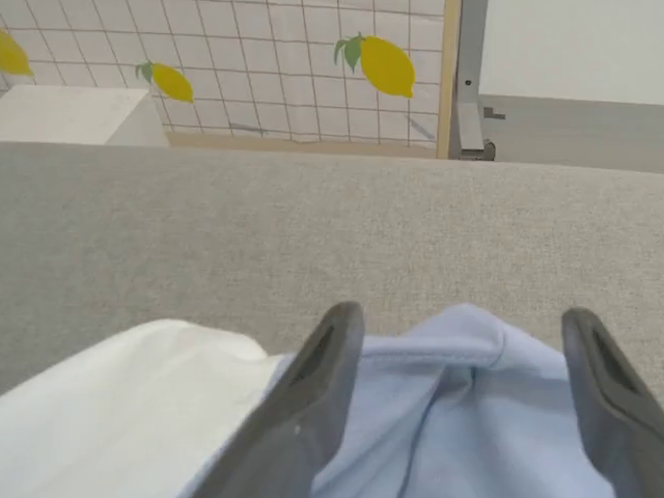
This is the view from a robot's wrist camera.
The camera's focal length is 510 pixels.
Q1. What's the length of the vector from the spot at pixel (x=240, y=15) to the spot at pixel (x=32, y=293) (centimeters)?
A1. around 62.0 centimeters

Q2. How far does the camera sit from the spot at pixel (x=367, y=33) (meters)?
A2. around 0.750 meters

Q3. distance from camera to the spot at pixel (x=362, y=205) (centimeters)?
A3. around 30.0 centimeters

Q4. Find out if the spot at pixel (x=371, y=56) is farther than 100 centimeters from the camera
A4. no

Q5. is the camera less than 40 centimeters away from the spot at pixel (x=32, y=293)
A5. yes

